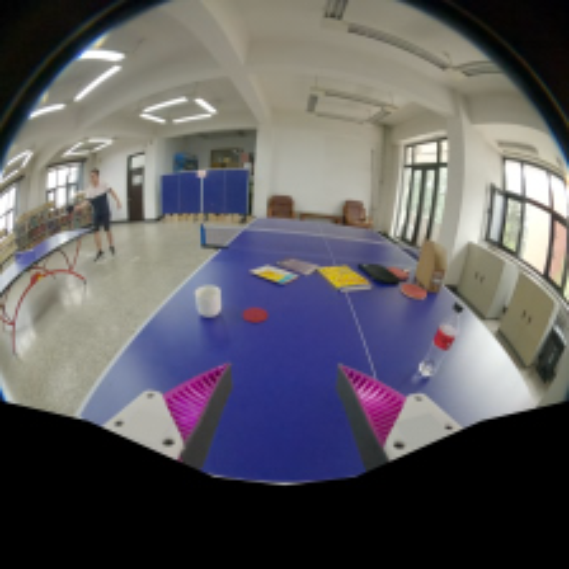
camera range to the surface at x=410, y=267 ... 142 cm.
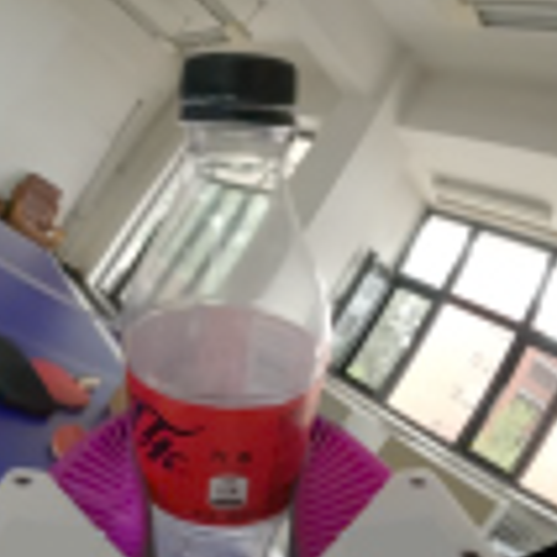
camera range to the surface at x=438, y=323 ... 419 cm.
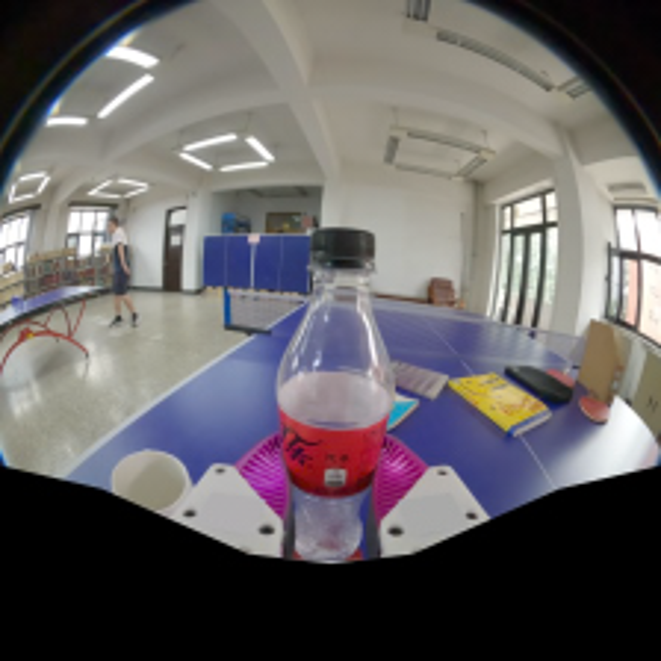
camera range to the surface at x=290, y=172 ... 547 cm.
